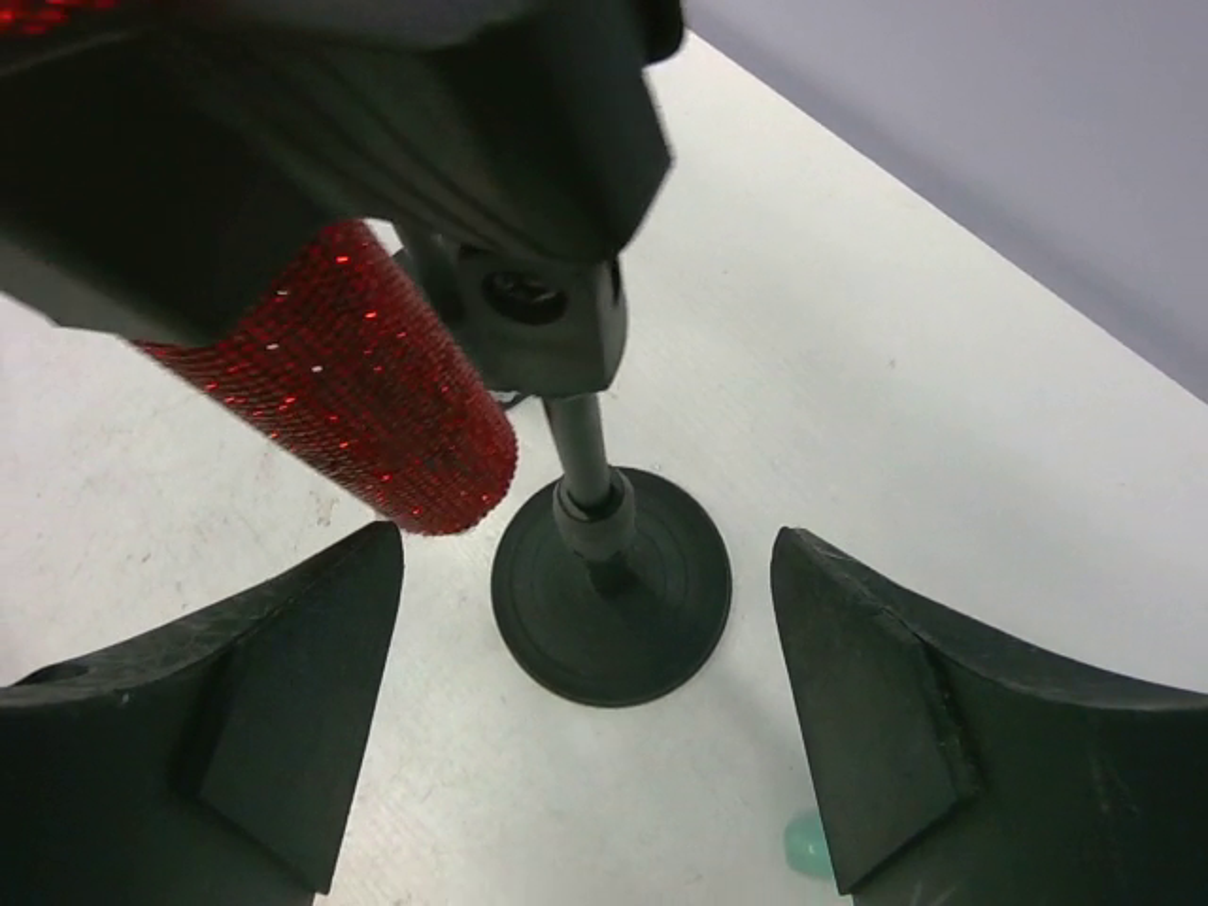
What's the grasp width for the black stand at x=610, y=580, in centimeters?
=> 10.3 cm
